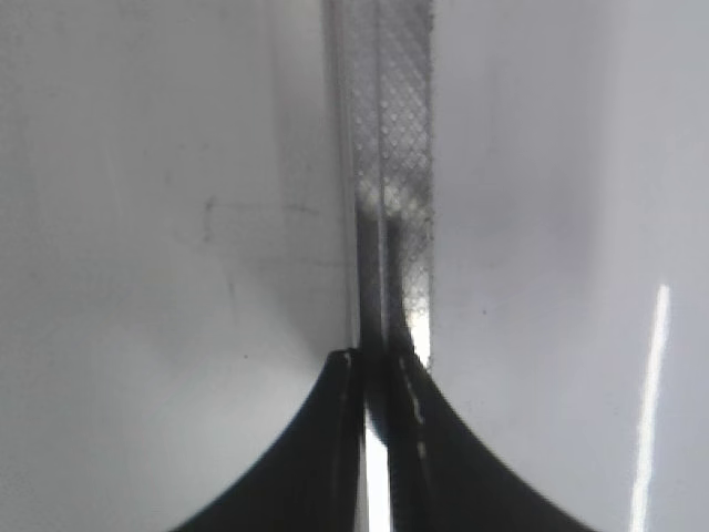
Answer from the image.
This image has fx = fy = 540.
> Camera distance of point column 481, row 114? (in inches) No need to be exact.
4
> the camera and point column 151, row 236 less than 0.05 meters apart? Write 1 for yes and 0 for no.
0
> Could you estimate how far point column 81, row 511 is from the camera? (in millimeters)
128
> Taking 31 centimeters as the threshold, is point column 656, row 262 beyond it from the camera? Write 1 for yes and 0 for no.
0
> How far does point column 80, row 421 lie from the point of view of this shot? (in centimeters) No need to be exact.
12
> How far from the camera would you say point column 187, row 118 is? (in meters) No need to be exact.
0.11
